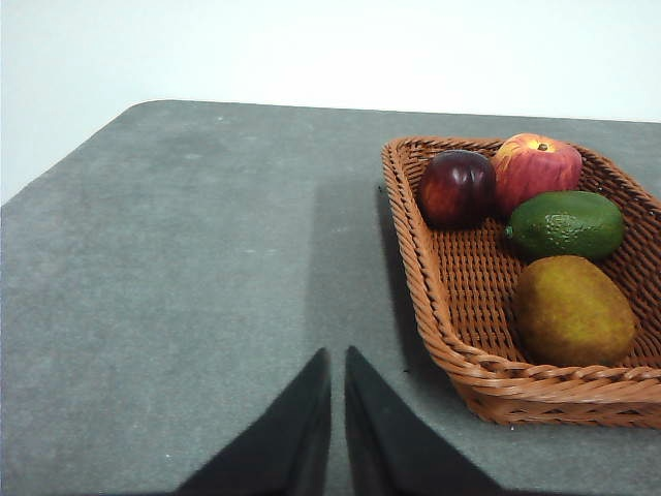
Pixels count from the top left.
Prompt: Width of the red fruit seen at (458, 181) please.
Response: ~0.059 meters

